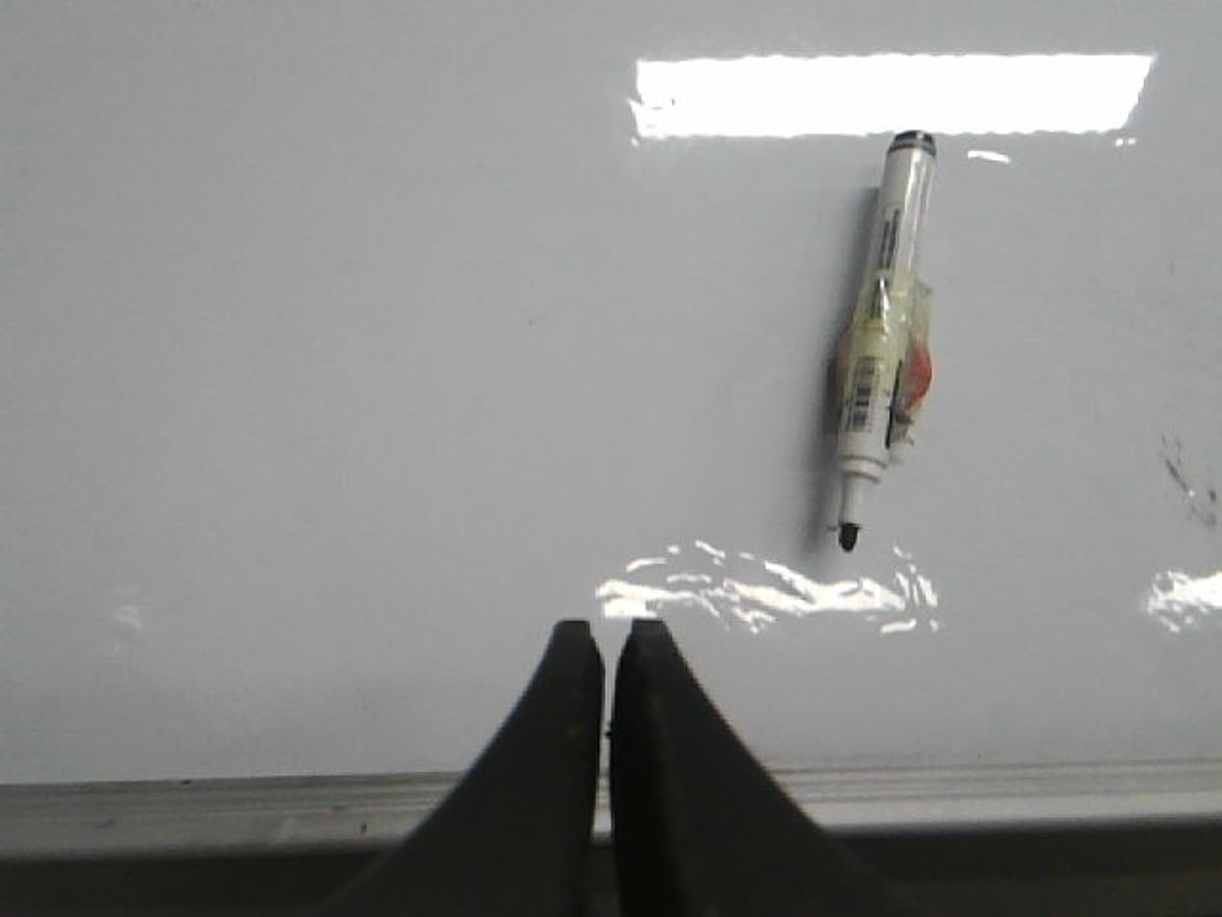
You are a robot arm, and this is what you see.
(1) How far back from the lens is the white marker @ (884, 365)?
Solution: Around 27.2cm.
